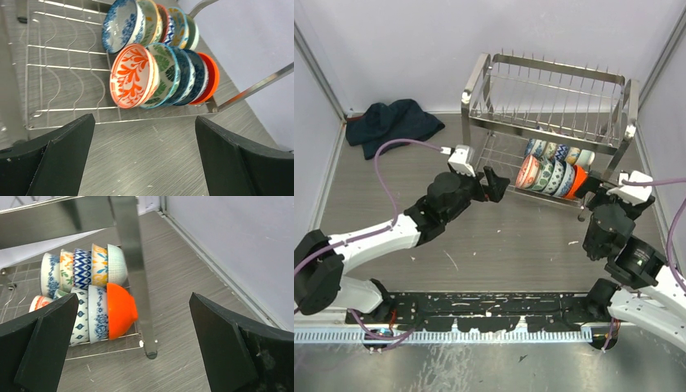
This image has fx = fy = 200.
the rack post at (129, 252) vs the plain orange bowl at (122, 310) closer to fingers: rack post
